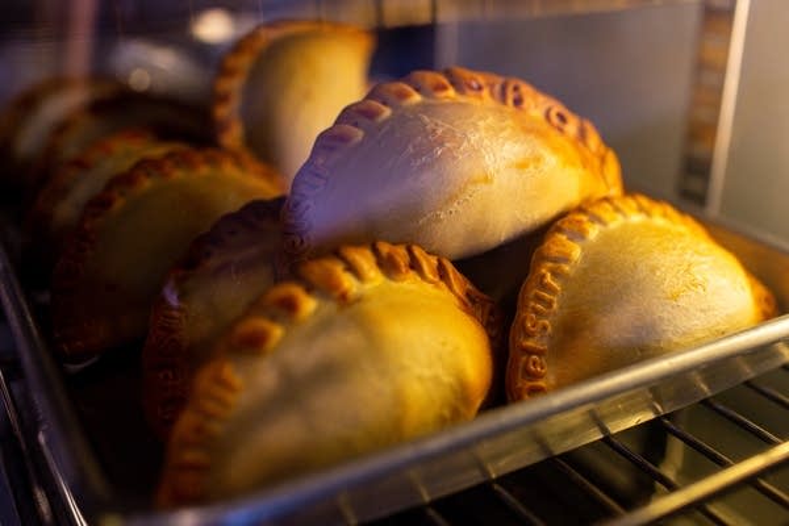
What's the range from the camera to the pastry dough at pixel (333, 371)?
17.0 inches
